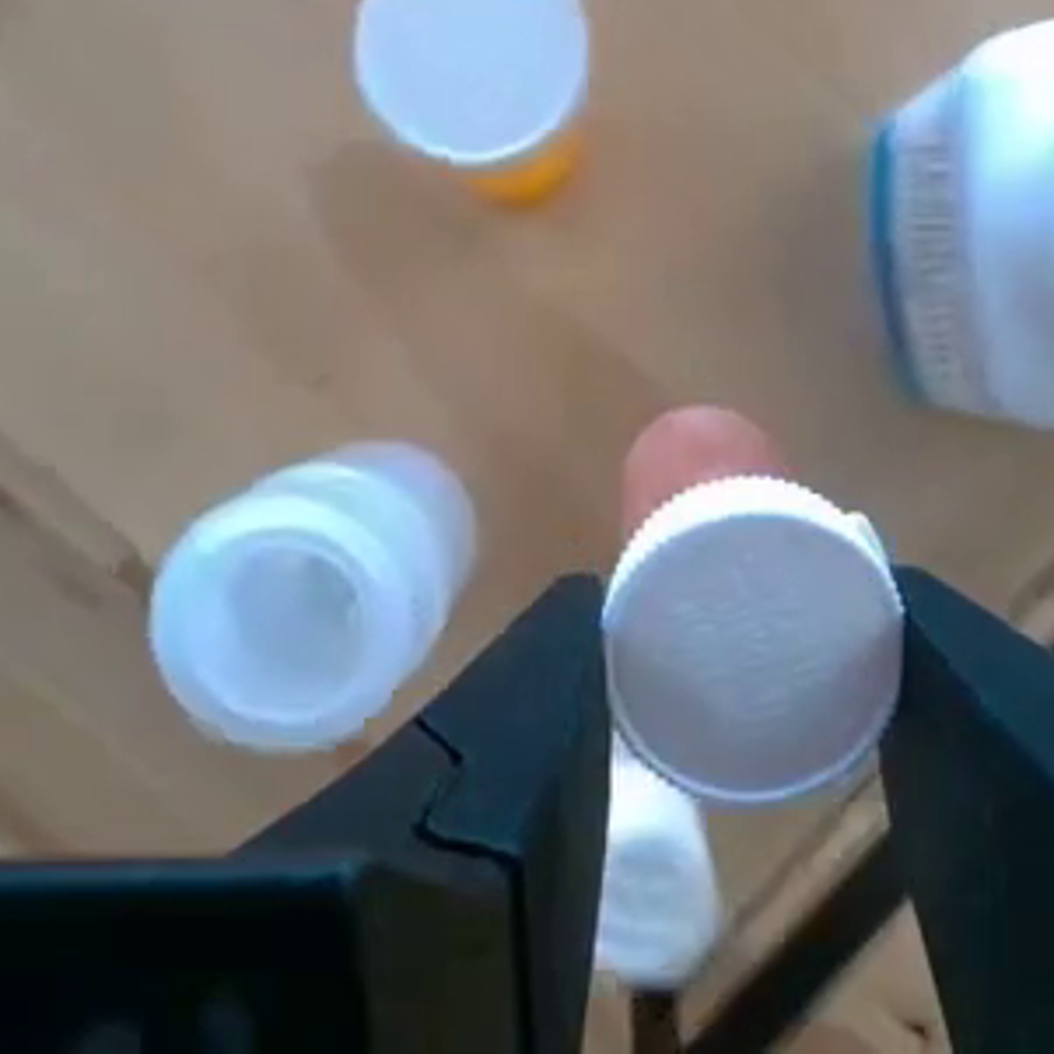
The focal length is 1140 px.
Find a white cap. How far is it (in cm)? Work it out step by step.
Pixel: (751, 614)
Opposite edges: (607, 640), (901, 640)
Apparent size = 901 - 607 = 294 px
True size ~ 2.4 cm
Depth = focal length * true size / apparent size = 1140 * 2.4 / 294 = 9.3 cm
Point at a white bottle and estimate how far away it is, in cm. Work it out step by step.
Pixel: (316, 569)
Opposite edges: (229, 502), (405, 678)
Apparent size = sqrt((405 - 229)**2 + (678 - 502)**2) = 249 px
True size ~ 2.9 cm
Depth = focal length * true size / apparent size = 1140 * 2.9 / 249 = 13.3 cm
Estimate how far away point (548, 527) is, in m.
0.196
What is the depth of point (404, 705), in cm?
20.0
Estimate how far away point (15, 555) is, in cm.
33.8
